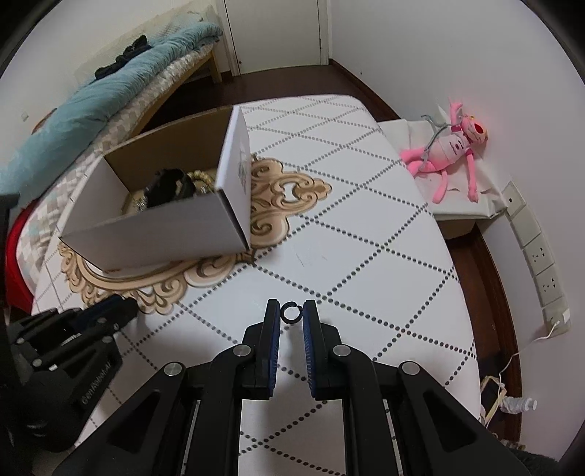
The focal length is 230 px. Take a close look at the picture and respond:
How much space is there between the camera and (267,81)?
1.44 metres

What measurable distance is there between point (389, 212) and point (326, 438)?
0.19 metres

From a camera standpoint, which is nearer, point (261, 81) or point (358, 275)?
point (358, 275)

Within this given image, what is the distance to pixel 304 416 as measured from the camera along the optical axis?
0.12 metres

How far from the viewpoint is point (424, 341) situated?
130 mm

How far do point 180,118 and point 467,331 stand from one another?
5.785 feet

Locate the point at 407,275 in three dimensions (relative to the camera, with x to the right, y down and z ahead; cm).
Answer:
(9.0, 2.0, 15.6)

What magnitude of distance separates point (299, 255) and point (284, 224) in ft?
0.10

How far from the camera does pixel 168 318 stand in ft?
0.51

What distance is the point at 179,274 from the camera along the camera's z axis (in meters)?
0.17

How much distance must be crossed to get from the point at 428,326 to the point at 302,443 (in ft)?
0.39

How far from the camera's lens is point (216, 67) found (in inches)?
57.99

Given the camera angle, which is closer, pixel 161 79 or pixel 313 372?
pixel 313 372

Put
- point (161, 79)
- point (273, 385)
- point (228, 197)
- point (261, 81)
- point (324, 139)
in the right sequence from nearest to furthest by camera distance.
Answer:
point (273, 385) < point (228, 197) < point (324, 139) < point (161, 79) < point (261, 81)

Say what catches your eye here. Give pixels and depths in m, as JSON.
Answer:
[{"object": "pink plush toy", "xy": [449, 150], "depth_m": 0.493}, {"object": "box", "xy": [157, 226], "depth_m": 0.135}]

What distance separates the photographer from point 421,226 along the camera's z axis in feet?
0.58

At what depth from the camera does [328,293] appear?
0.514ft

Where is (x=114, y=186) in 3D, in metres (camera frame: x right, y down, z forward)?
(-0.214, -0.075, 0.205)
